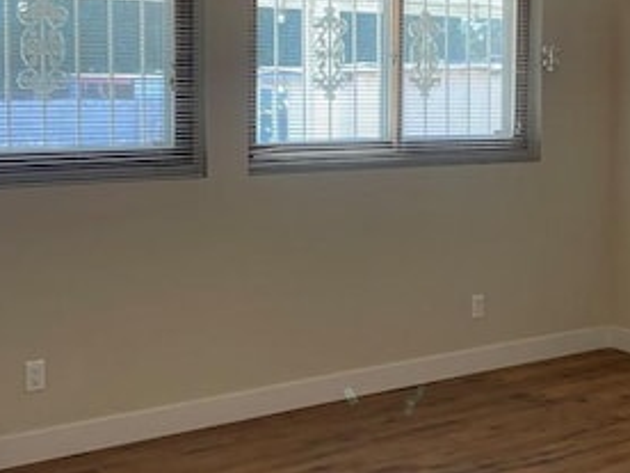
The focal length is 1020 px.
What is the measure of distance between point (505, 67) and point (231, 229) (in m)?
1.65

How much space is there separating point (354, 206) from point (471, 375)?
1.04 metres

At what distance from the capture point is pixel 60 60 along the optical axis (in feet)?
12.6

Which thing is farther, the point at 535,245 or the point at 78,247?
the point at 535,245

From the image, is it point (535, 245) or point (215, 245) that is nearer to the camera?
point (215, 245)

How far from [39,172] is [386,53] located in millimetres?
1592

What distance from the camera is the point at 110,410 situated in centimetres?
410

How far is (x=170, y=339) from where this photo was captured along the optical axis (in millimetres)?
4174

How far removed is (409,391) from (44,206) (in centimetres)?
180

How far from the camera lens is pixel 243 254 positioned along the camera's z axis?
4.27m

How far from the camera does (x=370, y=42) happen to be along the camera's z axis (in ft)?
14.8

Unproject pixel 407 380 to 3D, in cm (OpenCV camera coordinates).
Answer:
(43, 65, 472)

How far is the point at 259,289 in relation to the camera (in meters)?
4.32

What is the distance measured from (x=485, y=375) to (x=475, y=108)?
1278 millimetres

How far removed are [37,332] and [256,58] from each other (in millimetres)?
1352

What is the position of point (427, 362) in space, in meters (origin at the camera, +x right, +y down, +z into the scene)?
(0.53, 0.58, 4.77)

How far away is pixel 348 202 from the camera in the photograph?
446 centimetres

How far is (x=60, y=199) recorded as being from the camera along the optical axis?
3.89 m

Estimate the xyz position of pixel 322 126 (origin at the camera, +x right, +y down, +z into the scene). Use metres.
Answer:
(0.04, -0.48, 4.44)

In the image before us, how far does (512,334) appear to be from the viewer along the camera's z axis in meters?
5.01
